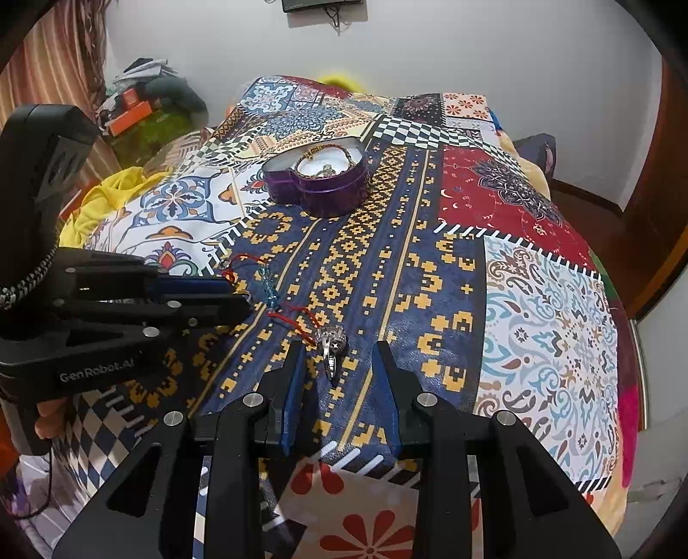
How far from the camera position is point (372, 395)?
11.2 centimetres

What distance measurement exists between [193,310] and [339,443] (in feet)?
0.305

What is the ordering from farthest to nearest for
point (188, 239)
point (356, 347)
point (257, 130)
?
point (257, 130) > point (188, 239) > point (356, 347)

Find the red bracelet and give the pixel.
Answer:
(271, 294)

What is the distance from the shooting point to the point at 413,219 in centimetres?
18.7

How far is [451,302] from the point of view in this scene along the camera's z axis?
13.3 centimetres

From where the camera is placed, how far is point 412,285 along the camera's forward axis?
0.145 metres

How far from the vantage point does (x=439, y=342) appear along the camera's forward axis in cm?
12.1

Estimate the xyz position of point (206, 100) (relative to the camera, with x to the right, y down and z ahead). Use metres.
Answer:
(-0.857, -1.225, 1.298)

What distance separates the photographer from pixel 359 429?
101 mm

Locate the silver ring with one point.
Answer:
(332, 344)

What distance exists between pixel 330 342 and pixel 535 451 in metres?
0.102

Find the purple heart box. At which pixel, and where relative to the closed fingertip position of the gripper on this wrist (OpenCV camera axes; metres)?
[318,180], offset (-0.013, -0.114, 0.057)

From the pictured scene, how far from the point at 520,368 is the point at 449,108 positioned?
0.694 metres

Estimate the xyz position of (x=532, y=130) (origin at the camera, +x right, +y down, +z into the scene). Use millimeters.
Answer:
(1106, -864, 982)

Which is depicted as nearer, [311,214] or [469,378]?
[469,378]

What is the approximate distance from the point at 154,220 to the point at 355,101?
672 millimetres

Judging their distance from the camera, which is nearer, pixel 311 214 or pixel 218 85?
pixel 311 214

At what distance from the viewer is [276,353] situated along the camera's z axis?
13.2cm

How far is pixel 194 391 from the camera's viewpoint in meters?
0.117
